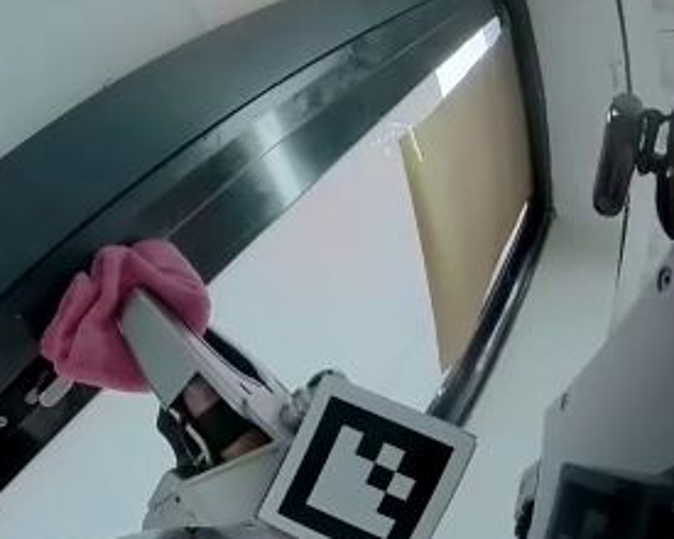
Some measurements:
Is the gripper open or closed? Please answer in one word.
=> Closed
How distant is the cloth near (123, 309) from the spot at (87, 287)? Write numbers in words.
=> three centimetres
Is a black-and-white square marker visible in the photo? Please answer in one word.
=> Yes
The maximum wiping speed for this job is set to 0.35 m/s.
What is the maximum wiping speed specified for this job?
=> 0.35 m/s
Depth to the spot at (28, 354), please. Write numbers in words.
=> seventeen centimetres
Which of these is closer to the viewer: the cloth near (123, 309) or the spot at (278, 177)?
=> the cloth near (123, 309)
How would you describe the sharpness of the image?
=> Somewhat soft and blurry
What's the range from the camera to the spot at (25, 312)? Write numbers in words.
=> seventeen centimetres
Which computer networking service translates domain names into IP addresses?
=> The Domain Name System (DNS)
